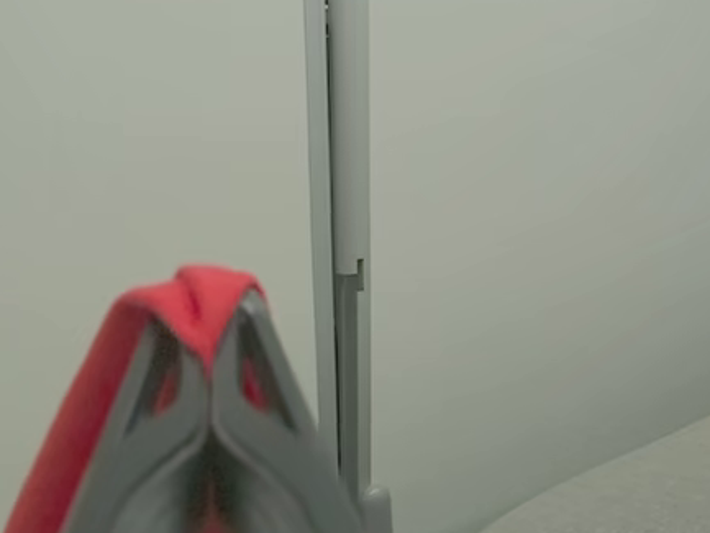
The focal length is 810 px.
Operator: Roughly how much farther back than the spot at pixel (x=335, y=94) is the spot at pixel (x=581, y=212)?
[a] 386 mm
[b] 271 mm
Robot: b
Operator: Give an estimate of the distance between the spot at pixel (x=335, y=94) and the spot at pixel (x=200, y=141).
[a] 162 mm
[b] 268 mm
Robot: a
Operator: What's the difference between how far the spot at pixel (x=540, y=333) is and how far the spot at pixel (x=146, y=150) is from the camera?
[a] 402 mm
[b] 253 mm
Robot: a
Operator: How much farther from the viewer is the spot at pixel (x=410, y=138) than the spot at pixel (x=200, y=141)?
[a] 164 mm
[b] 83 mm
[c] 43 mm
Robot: a
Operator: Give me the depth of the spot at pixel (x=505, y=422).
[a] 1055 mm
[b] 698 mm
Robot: a
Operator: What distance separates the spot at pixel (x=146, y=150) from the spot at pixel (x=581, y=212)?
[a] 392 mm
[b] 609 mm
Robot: b
